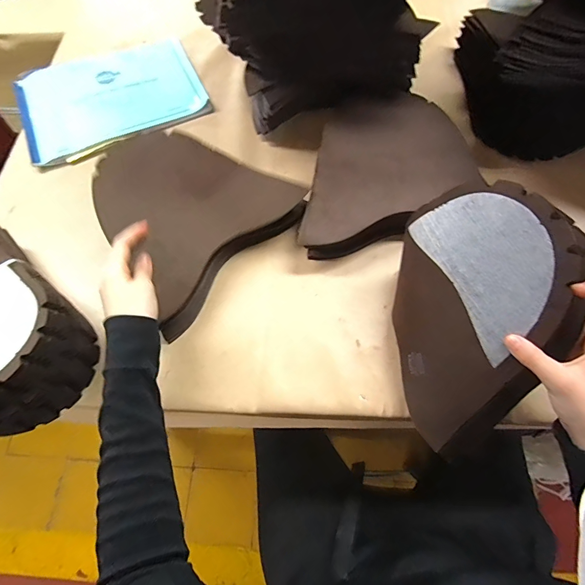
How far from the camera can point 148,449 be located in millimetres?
370

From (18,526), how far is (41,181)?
993mm

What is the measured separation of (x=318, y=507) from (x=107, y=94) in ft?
2.42

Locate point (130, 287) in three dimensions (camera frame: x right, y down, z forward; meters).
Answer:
(-0.173, -0.005, 0.402)

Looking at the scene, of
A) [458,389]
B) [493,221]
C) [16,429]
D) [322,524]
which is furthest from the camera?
[322,524]

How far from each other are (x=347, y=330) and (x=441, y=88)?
481mm

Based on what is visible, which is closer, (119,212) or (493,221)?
(493,221)

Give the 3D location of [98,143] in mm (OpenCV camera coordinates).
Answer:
(-309, -236, 606)

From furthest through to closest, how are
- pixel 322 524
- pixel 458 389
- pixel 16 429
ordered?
pixel 322 524 > pixel 16 429 > pixel 458 389

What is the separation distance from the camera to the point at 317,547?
0.49 m

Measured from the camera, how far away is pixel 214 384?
44.7cm

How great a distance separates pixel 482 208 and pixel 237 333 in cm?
31.0

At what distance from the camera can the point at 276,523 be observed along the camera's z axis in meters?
0.57

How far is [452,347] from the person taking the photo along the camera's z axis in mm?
372

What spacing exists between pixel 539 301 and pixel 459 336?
75mm

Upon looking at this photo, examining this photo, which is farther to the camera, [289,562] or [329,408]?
[289,562]

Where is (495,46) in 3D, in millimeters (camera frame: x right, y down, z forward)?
(291, -351, 536)

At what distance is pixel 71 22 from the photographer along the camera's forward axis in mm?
764

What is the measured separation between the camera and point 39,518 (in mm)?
1043

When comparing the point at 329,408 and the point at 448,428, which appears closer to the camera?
the point at 448,428

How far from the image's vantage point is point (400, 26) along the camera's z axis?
0.48 m

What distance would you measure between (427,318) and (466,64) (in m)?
0.49

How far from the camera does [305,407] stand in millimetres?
436
